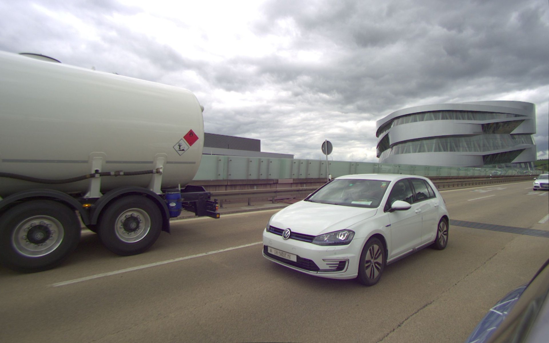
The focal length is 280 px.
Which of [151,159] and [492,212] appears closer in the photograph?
[151,159]

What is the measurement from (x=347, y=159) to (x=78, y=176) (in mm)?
15126

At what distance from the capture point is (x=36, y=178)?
4.54 meters

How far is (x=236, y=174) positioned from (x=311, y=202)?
8065mm

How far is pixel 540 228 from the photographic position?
7487mm

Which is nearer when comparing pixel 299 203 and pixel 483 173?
pixel 299 203

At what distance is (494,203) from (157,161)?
14939mm

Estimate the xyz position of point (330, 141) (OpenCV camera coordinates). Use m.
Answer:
(3.21, -1.39, 15.19)

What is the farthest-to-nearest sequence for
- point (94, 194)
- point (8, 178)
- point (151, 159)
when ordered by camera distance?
1. point (94, 194)
2. point (151, 159)
3. point (8, 178)

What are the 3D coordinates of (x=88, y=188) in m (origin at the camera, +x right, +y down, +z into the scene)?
(-3.36, 0.35, 5.24)

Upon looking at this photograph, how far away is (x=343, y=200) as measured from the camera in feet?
15.0

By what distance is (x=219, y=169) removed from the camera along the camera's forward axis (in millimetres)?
12004

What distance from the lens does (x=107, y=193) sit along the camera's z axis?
17.3ft

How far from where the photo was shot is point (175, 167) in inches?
231

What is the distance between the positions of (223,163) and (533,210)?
12.2 metres

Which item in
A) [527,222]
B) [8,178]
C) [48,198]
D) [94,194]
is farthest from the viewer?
[527,222]

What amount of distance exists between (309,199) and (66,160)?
4.10 m

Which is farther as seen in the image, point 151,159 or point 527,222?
point 527,222

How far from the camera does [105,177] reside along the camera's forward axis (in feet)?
17.1

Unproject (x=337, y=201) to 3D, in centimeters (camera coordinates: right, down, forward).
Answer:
(110, 52, 465)

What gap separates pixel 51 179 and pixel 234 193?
6725 millimetres

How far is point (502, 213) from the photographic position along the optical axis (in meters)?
10.1

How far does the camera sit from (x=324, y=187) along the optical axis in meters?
5.52
